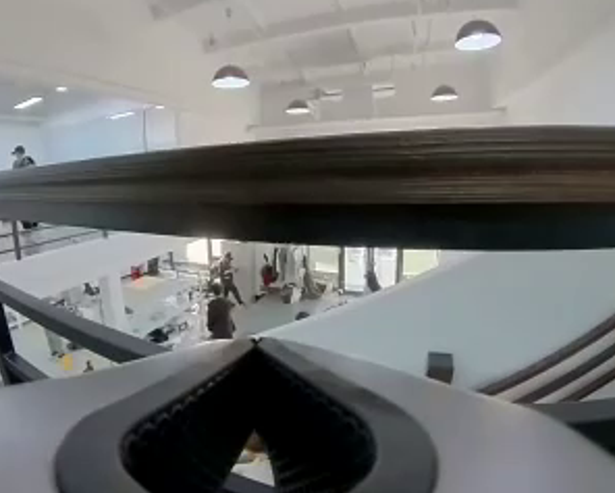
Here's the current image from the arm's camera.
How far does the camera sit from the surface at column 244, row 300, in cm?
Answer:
692.2
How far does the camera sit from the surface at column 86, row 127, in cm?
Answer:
435.6
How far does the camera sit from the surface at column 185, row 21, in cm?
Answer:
319.6
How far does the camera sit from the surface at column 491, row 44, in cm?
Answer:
210.7
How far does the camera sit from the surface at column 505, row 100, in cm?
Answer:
434.9
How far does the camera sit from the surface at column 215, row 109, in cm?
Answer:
455.4
